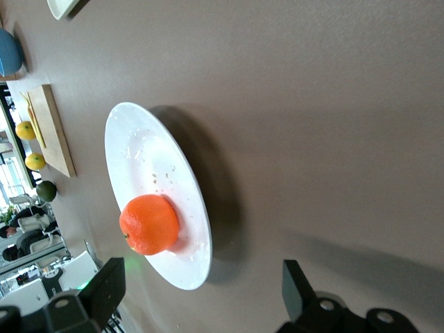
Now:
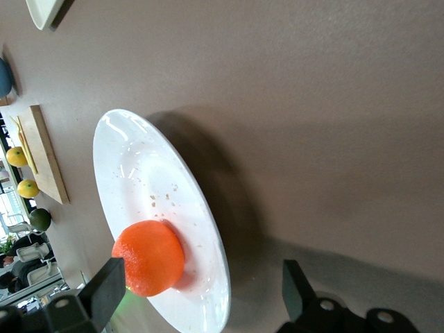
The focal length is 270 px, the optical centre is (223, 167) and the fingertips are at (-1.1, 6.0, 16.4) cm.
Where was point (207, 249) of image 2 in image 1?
[197, 219]
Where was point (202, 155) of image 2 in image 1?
[196, 144]
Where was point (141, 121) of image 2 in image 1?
[147, 114]
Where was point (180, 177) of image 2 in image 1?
[177, 160]
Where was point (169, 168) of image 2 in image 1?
[169, 152]
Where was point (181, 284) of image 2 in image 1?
[175, 248]
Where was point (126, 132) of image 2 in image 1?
[133, 121]
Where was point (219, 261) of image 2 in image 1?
[205, 229]
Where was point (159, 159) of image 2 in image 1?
[161, 144]
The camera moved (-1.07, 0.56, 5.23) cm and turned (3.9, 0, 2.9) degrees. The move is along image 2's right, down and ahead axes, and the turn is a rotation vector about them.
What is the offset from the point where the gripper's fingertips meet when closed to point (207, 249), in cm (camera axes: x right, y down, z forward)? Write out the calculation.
Match in image 1: (197, 219)
Lens distortion: small
Without the rotation = (197, 219) rotated by (-3.9, 0, -2.9) degrees = (200, 240)
Disparity in y = 240 − 249 = -9 px, too small to triangulate
Depth by eye ≈ 23.9 cm
Right of the camera = (x − centre x) × depth / focal length = (207 − 223) × 23.9 / 270 = -1.4 cm
Down from the camera = (y − centre y) × depth / focal length = (249 − 167) × 23.9 / 270 = 7.3 cm
Offset = (right, down, depth) − fingertips = (-1.4, 7.3, 23.9) − (-1.1, 6.0, 16.4) = (-0.3, 1.3, 7.5) cm
Would the fingertips close on that exact spot? no
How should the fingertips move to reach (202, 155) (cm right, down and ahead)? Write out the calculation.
Match in image 1: (196, 144)
Lens distortion: small
Without the rotation = (196, 144) rotated by (-3.9, 0, -2.9) degrees = (195, 164)
Disparity in y = 164 − 155 = 9 px, too small to triangulate
Depth by eye ≈ 21.2 cm
Right of the camera = (x − centre x) × depth / focal length = (202 − 223) × 21.2 / 270 = -1.6 cm
Down from the camera = (y − centre y) × depth / focal length = (155 − 167) × 21.2 / 270 = -0.9 cm
Offset = (right, down, depth) − fingertips = (-1.6, -0.9, 21.2) − (-1.1, 6.0, 16.4) = (-0.5, -6.9, 4.8) cm
Would the fingertips close on that exact spot? no
